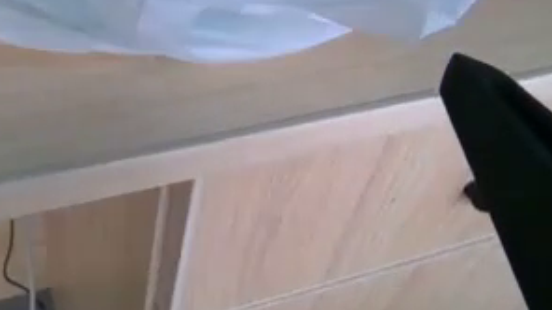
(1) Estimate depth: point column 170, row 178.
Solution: 23.6 centimetres.
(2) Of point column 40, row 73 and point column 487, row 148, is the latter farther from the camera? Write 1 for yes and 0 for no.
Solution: 0
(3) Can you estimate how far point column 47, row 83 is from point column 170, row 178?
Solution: 6.4 centimetres.
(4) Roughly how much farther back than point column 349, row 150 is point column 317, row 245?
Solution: 5.8 centimetres.
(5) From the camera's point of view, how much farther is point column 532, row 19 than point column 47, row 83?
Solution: 9.6 centimetres.
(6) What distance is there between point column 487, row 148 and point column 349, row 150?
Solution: 16.4 centimetres.
